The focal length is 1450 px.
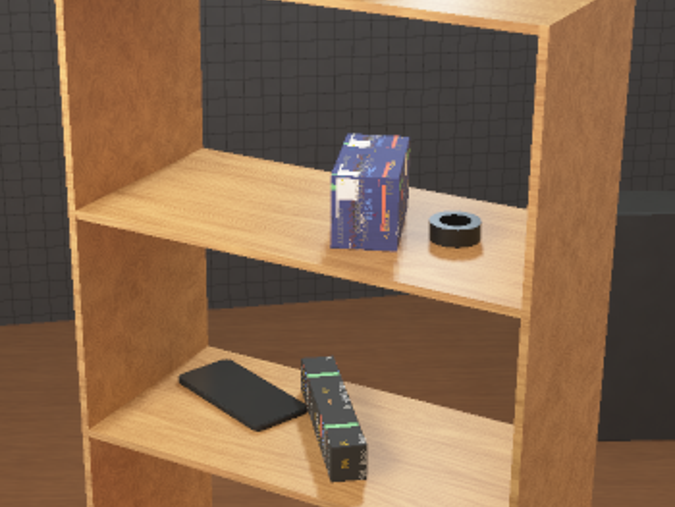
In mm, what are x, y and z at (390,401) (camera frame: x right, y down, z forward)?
(60, 167, 1629)

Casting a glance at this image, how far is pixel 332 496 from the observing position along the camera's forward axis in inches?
56.92

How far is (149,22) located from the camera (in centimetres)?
151.8

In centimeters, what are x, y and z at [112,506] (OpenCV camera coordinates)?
(-25.3, 28.4, 163.7)

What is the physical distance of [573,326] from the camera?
1380 millimetres

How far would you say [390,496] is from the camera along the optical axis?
1.446 meters

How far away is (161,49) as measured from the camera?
5.074 feet

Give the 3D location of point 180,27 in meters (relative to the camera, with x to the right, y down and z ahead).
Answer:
(-0.171, -0.245, 1.571)

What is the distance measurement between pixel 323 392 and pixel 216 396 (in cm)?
13.3

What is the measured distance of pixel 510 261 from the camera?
53.46 inches

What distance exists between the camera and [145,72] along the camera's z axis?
1.530 metres

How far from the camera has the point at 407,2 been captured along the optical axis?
122.9 centimetres

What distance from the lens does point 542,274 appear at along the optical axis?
4.150 ft
